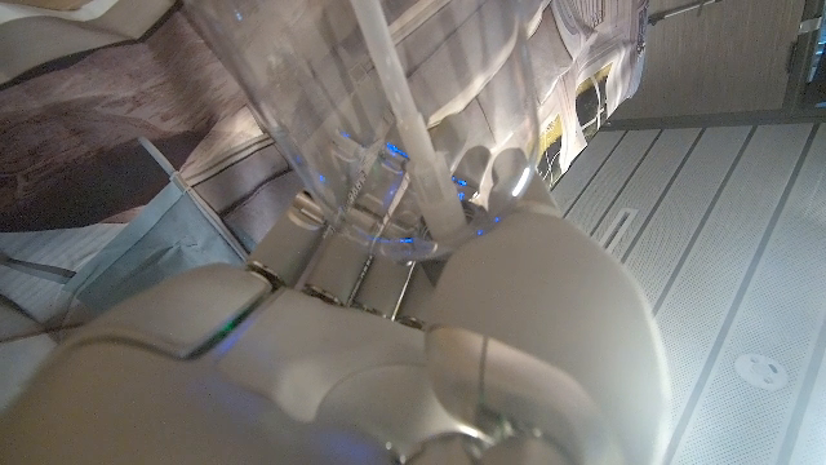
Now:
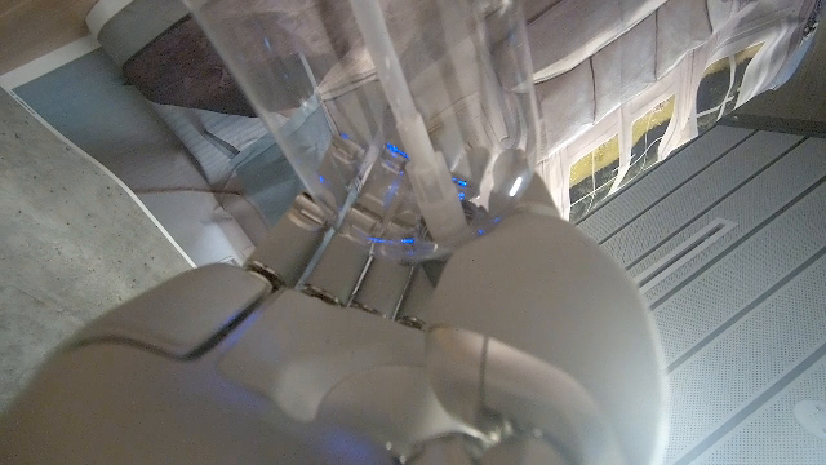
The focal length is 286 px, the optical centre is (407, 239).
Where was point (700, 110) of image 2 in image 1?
[582, 123]
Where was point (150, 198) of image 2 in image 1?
out of view
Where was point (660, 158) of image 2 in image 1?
[563, 169]
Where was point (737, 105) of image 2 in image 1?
[608, 114]
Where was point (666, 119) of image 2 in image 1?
[558, 136]
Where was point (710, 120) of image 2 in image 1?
[592, 130]
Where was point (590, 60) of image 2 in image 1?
[478, 96]
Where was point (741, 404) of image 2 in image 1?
[696, 377]
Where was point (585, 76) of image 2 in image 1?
[478, 112]
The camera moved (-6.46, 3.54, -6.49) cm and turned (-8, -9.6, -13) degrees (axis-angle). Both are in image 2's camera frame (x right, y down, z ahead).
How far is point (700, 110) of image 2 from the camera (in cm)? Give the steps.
Match in image 1: (582, 123)
Lens distortion: small, but non-square pixels can throw off triangulation
Estimated depth ~ 86.1 cm
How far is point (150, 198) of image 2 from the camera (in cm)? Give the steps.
Match in image 1: out of view, so can't triangulate
Estimated depth ~ 46.0 cm
